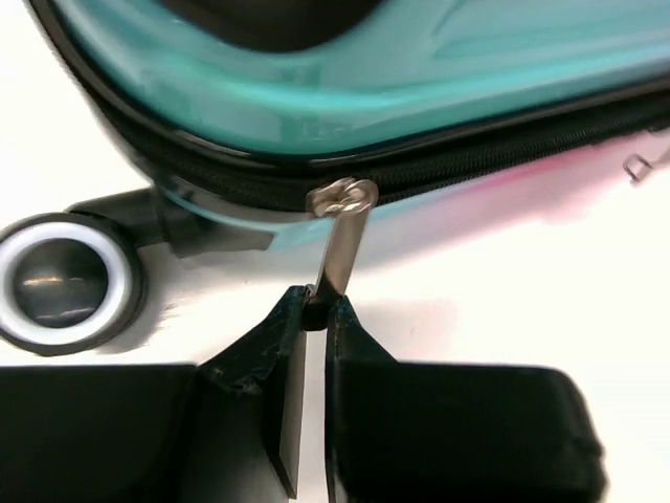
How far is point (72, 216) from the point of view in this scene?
0.164m

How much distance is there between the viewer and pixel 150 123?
0.096 meters

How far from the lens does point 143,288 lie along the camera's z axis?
0.643 ft

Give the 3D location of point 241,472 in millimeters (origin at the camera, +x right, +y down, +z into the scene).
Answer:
(-13, 29, 55)

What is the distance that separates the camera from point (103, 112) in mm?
98

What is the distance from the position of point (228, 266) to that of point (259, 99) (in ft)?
0.471

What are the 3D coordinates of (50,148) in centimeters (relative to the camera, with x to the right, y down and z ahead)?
(-14.5, -5.5, 20.8)

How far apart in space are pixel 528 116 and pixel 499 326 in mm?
165

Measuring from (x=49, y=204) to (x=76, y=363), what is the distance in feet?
0.259

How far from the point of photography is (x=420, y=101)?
0.345 feet

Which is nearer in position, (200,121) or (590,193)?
(200,121)

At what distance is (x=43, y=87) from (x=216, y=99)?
18.5 centimetres

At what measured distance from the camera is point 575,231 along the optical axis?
29.8 cm

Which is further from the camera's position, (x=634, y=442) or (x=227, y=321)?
(x=634, y=442)

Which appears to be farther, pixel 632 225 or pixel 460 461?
pixel 632 225

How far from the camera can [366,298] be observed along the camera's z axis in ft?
0.786

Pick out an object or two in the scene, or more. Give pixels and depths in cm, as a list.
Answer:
- black wheel [64,281]: 16.3 cm

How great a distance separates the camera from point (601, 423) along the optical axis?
10.49 inches
